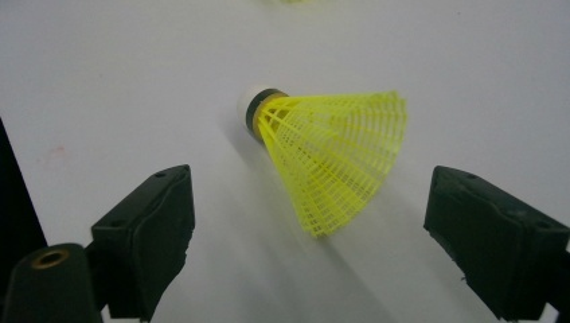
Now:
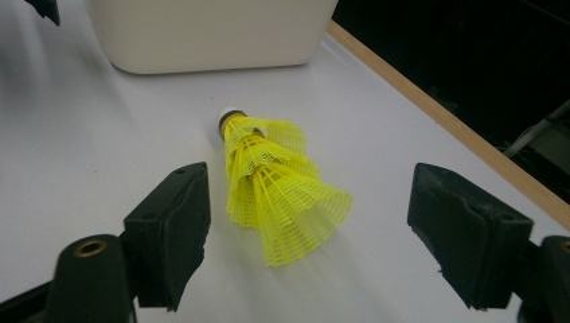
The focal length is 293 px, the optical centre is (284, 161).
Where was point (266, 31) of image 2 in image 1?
out of view
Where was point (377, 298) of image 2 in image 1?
[398, 35]
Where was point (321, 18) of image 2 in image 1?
out of view
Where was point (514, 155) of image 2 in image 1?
out of view
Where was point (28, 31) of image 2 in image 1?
out of view
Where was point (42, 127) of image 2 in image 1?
out of view
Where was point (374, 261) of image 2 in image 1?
[395, 15]
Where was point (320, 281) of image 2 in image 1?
[346, 27]
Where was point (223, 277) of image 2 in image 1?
[263, 26]
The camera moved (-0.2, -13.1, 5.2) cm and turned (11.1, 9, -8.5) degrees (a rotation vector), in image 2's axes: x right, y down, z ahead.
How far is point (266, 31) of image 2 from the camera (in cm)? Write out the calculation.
Match in image 1: out of view, so can't triangulate
Depth ≈ 30.2 cm
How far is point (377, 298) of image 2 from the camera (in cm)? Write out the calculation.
Match in image 1: (398, 35)
Lens distortion: small
Corrected for the turn = (398, 35) rotated by (-11.1, -9, 8.5) degrees = (355, 115)
Disparity in y = 115 − 298 = -183 px
Pixels from centre = 115 − 161 = -46 px
Depth = (focal length × move down − pixels from centre × move ahead) ÷ disparity = (293 × (-13.1) − (-46) × 5.2) ÷ (-183) = (-3838.3 − (-239.2)) ÷ (-183) = -3599.1 ÷ (-183) = 19.7 cm
